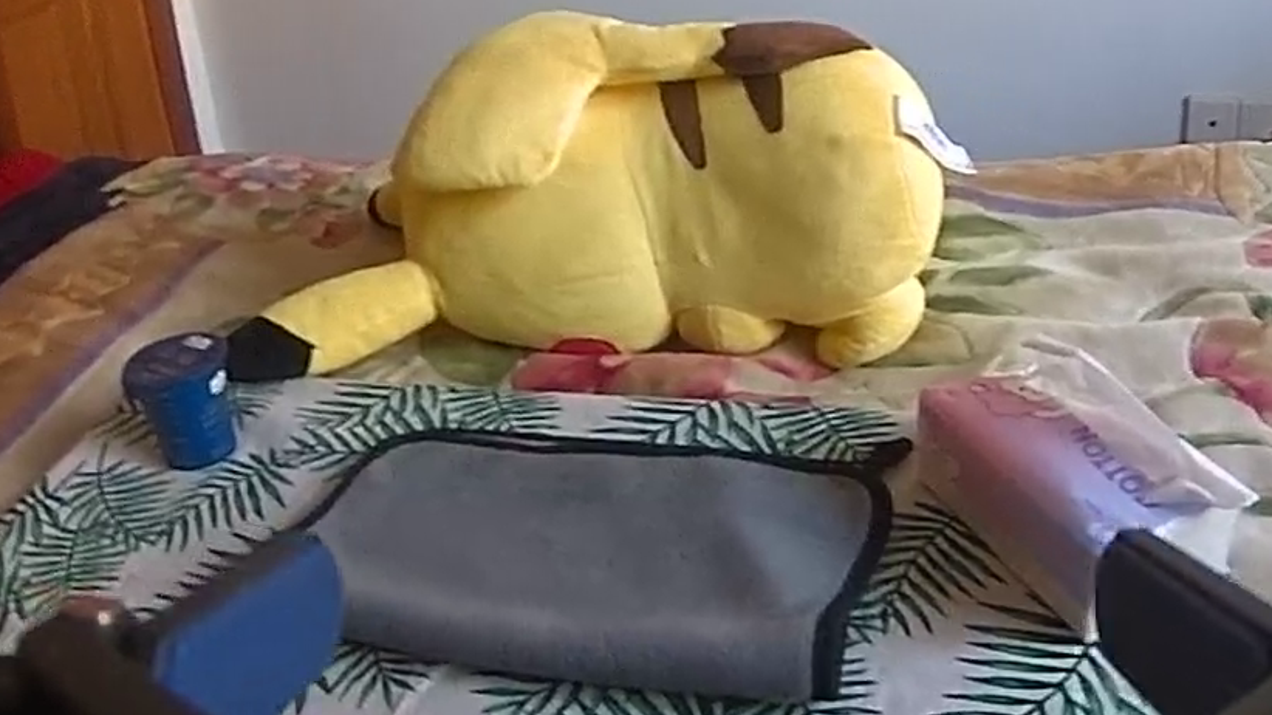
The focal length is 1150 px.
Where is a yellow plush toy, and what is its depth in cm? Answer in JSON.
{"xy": [619, 183], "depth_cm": 76.4}
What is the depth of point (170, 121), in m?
1.951
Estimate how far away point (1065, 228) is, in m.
0.906
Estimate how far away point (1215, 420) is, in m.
0.653
